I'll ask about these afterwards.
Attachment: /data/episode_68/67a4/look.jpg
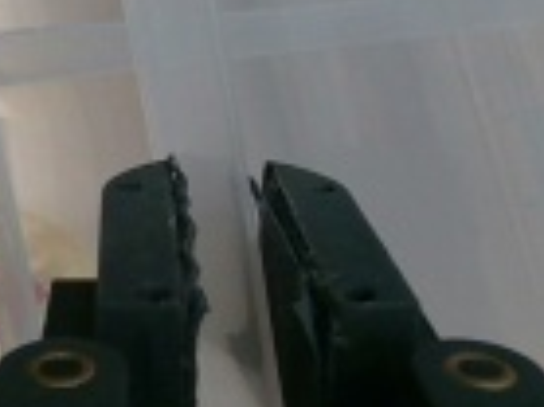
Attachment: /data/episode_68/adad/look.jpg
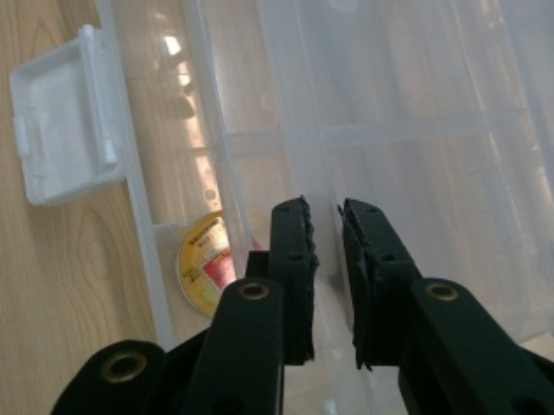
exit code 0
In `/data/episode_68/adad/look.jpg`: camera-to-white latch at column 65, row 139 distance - 17.9cm
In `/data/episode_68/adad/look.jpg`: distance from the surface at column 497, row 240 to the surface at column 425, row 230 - 3.8cm
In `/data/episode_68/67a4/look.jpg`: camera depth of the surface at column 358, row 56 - 17.6cm
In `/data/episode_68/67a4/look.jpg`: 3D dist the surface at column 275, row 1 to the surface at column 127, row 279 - 10.1cm
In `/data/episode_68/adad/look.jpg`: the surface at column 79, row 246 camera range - 23.4cm
